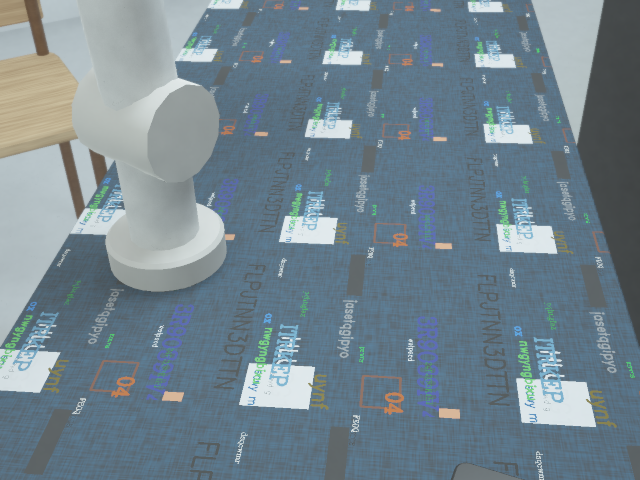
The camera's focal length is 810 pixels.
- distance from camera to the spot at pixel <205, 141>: 0.748 m
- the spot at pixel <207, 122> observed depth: 0.741 m
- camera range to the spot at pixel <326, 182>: 0.952 m
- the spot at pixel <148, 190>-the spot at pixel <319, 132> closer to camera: The spot at pixel <148, 190>
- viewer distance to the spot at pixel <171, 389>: 0.688 m
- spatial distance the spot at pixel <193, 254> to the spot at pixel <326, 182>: 0.228 m
